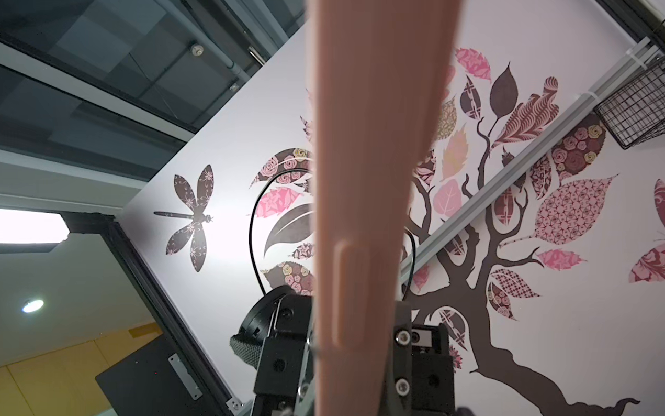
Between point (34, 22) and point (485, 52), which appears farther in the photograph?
point (34, 22)

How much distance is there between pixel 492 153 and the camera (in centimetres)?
64.4

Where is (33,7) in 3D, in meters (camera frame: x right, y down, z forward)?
(-1.381, -0.874, 1.879)

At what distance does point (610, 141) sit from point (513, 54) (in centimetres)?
23.3

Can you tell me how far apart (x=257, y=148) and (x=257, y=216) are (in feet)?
0.443

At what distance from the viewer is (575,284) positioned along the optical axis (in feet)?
1.918

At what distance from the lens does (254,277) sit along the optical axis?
0.753 metres

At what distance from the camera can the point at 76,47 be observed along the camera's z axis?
6.613ft

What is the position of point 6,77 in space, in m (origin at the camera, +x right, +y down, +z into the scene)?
(-1.572, -0.585, 1.955)

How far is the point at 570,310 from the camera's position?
1.914 feet

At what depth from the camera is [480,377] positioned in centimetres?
61.6

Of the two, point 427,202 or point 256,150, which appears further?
point 256,150

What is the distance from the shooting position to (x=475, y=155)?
0.653 m

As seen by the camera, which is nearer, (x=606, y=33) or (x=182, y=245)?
(x=606, y=33)

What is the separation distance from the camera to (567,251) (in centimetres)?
59.4

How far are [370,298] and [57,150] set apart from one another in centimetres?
297.4

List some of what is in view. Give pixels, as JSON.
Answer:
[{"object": "pink phone case", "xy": [375, 146]}]

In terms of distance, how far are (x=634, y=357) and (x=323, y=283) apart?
0.763 metres
